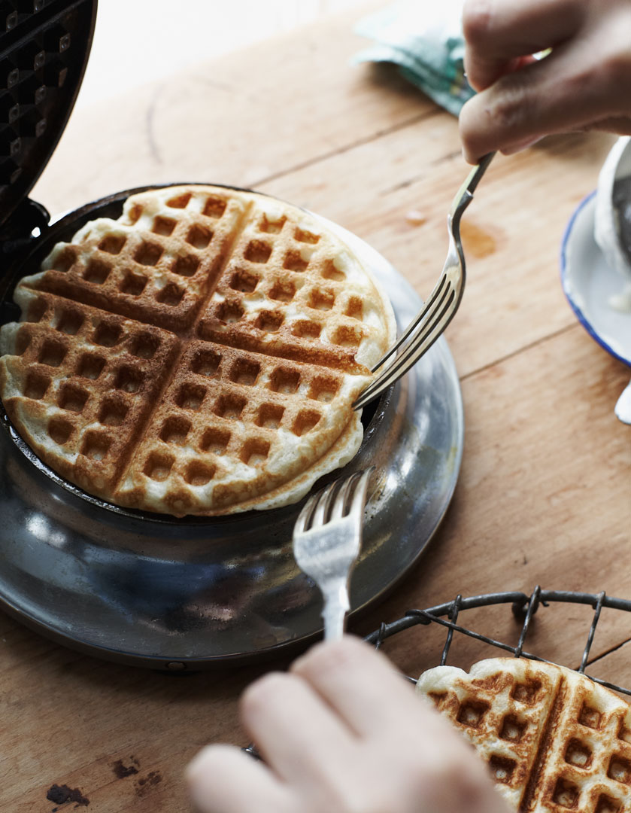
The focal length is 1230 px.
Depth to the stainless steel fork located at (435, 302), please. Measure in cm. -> 52.7 centimetres
